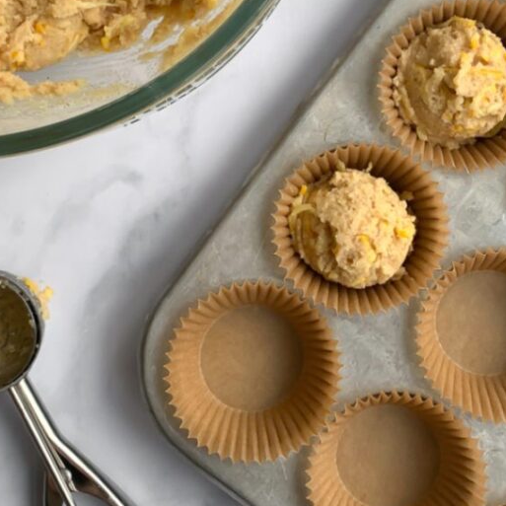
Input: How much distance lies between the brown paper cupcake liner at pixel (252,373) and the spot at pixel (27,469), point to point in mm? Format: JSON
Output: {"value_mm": 97}
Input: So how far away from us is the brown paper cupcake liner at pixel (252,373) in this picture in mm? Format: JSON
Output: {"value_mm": 543}
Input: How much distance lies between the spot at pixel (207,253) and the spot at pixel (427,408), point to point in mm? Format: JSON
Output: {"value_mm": 103}
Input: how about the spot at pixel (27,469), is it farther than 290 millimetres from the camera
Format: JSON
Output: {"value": true}
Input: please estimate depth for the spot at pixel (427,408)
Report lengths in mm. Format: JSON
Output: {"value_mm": 532}
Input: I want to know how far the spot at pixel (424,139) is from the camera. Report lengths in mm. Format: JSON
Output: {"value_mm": 530}
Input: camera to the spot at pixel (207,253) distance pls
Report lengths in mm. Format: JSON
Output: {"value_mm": 529}
